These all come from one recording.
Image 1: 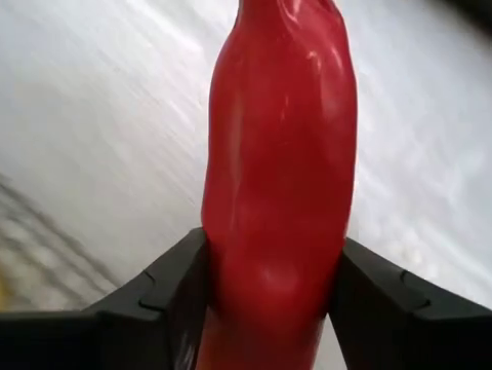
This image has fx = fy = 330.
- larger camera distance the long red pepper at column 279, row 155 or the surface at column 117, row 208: The surface at column 117, row 208
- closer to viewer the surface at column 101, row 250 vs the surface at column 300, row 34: The surface at column 300, row 34
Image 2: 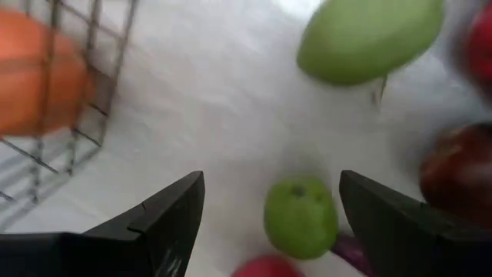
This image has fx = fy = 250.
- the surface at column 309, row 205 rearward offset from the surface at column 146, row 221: 67 mm
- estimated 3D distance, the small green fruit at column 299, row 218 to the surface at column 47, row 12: 212 mm
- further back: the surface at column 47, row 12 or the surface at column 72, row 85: The surface at column 47, row 12
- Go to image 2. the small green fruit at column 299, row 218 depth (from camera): 132 mm
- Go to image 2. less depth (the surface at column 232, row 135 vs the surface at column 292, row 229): The surface at column 292, row 229
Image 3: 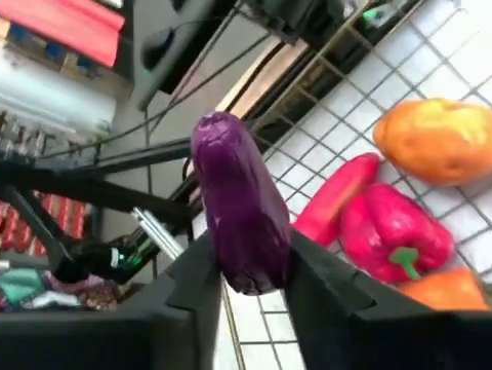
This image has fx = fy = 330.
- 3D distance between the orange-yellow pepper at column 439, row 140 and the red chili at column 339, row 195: 93 mm
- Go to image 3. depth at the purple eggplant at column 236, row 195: 78 mm
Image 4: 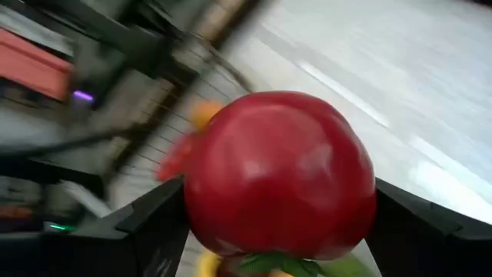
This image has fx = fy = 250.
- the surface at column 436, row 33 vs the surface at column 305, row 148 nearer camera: The surface at column 305, row 148
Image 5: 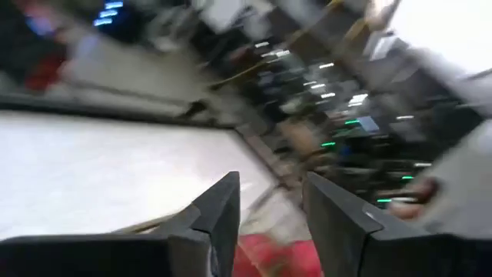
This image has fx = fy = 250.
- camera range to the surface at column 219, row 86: 5186 mm
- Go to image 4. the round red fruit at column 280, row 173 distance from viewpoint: 72 mm
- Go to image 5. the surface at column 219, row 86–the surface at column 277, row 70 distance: 1245 mm
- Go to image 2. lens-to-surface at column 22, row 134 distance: 138 mm
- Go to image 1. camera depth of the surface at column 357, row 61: 207 mm
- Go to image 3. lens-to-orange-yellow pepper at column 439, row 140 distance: 232 mm
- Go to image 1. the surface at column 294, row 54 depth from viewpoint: 71 mm
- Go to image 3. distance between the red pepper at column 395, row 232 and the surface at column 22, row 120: 4372 mm
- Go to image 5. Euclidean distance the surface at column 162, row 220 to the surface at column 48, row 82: 1684 mm
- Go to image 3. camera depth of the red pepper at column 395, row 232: 250 mm
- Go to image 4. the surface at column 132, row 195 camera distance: 580 mm
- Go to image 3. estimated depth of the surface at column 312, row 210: 313 mm
